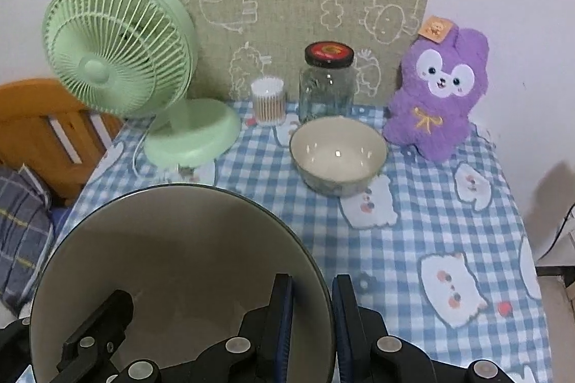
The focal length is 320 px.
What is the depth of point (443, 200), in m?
0.434
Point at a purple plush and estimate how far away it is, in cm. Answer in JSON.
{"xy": [444, 76], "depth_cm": 40.0}
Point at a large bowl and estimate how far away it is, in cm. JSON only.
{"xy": [198, 256], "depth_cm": 14.9}
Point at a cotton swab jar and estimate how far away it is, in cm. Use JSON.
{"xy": [268, 97], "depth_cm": 47.2}
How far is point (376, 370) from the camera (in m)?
0.073
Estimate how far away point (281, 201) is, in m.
0.425
